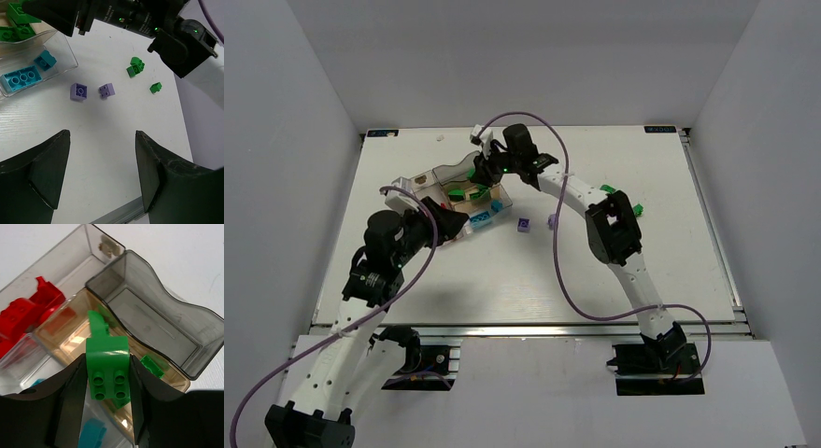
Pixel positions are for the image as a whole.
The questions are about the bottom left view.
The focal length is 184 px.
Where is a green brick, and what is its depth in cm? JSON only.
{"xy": [107, 359], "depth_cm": 13.2}
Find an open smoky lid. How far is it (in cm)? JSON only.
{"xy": [163, 317], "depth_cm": 27.0}
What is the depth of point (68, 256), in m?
0.274
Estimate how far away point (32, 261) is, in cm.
31.1
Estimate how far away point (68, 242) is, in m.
0.255
